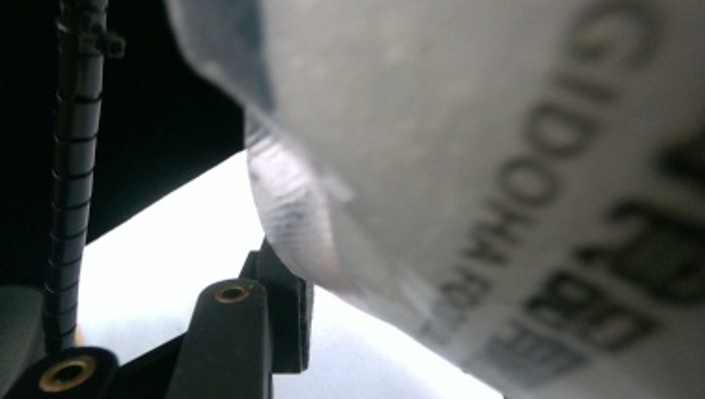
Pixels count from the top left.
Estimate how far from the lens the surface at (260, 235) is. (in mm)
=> 305 mm, roughly.
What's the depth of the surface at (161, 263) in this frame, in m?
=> It's 0.31 m away.
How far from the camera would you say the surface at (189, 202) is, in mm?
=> Maybe 358 mm.
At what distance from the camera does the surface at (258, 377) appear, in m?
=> I'd say 0.06 m.
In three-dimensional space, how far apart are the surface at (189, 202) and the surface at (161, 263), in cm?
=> About 7 cm.
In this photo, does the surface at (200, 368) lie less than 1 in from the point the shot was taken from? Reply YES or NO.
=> NO
